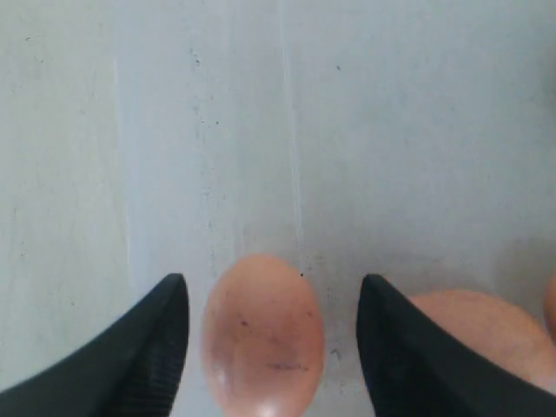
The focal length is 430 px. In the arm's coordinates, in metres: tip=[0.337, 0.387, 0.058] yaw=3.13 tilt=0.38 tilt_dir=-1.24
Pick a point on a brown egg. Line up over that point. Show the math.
Brown egg: at (263, 338)
Going straight down, the gripper lands at: (278, 296)
Error right in the image ≈ -0.004 m
Error up in the image ≈ -0.013 m
Image right, in the arm's axes = (cos(yaw), sin(yaw)) = (cos(3.13), sin(3.13)) = (-1.000, 0.012)
Image up, in the arm's axes = (-sin(yaw), cos(yaw)) = (-0.012, -1.000)
Move = error right * image right + error up * image up = -0.004 * (-1.000, 0.012) + (-0.013) * (-0.012, -1.000) = (0.004, 0.013) m
Goal = tip + move = (0.337, 0.387) + (0.004, 0.013) = (0.341, 0.400) m
Length of the move = sqrt(0.004^2 + 0.013^2) = 0.014 m
Lined up before moving (within 0.02 m)? 0.014 < 0.02, so yes
